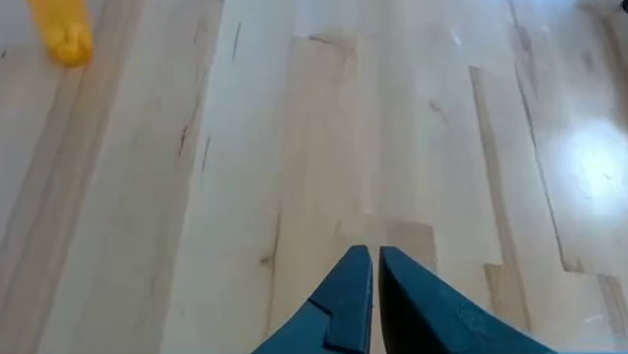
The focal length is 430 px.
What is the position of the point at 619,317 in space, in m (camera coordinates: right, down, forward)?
(0.182, 0.083, 0.241)

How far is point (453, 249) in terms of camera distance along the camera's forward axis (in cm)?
23.6

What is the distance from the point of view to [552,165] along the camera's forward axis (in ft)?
0.94

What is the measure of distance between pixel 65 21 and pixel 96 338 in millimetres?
147

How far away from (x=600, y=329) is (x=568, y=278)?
1.28 inches

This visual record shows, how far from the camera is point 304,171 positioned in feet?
0.78

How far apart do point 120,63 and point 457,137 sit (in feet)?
0.66

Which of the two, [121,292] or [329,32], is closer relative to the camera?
[121,292]

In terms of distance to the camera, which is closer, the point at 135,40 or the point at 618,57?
the point at 135,40

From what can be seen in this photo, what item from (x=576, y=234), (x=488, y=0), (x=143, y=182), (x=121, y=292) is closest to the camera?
(x=121, y=292)

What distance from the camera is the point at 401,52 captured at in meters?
0.30

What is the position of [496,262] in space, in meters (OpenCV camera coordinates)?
(0.104, 0.049, 0.238)

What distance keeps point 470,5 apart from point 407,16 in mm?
67

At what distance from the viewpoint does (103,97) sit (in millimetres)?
229

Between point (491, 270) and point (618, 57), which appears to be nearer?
point (491, 270)

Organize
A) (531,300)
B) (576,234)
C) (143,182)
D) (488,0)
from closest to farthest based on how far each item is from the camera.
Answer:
(143,182)
(531,300)
(576,234)
(488,0)

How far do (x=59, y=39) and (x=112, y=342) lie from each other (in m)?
0.15

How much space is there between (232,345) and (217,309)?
1.7 centimetres

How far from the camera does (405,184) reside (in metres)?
0.25

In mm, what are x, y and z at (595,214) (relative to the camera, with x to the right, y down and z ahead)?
(188, 25, 276)

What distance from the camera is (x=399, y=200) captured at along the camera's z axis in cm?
24.3

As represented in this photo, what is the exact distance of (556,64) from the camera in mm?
346

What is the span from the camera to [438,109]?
0.28 meters
